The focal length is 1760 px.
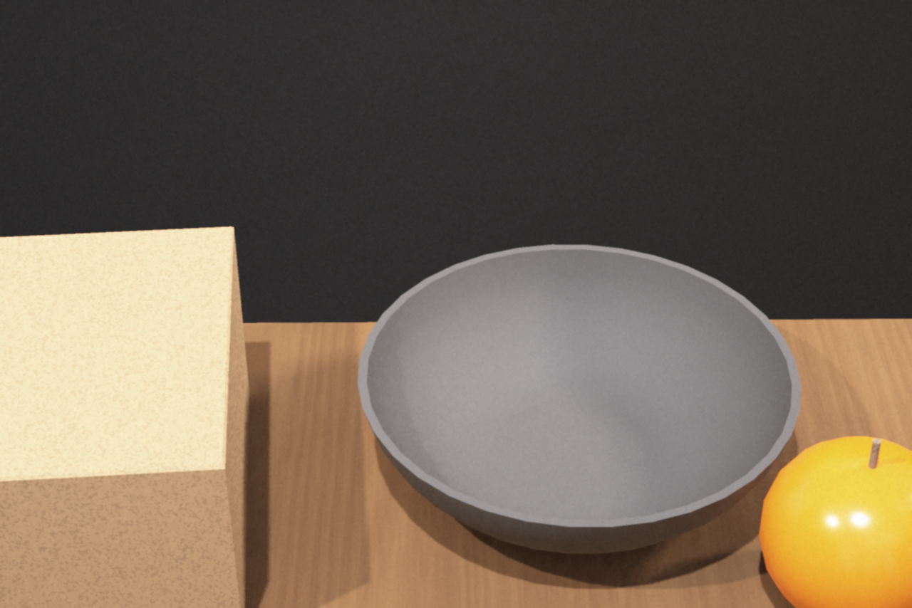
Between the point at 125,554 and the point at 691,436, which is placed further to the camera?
the point at 691,436

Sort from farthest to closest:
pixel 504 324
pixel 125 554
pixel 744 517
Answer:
pixel 504 324, pixel 744 517, pixel 125 554

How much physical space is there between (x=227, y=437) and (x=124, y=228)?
1.555 ft

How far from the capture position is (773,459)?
1.806 ft

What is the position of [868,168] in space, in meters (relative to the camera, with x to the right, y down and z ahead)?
(0.223, -0.073, 0.950)

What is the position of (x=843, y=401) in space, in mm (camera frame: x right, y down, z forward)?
(140, 35, 637)

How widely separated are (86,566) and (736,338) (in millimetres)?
239

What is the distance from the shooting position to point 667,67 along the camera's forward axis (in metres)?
0.911

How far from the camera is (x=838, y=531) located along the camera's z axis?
0.517 m

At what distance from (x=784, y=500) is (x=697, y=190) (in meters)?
0.444

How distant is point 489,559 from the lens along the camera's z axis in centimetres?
57.4

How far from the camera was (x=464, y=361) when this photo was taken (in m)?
0.632

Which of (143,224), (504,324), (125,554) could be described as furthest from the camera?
(143,224)

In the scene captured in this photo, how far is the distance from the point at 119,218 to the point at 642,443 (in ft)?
1.452

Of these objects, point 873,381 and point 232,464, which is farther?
point 873,381

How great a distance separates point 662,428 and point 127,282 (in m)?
0.192

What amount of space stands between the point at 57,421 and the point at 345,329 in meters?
0.174

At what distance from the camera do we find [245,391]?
617mm

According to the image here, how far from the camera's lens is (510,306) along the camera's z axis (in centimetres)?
64.2

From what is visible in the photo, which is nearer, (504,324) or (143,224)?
(504,324)

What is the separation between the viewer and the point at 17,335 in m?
0.548

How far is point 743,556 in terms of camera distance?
0.575 metres

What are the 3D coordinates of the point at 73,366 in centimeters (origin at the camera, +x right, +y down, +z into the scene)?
(-11.6, 1.9, 53.6)
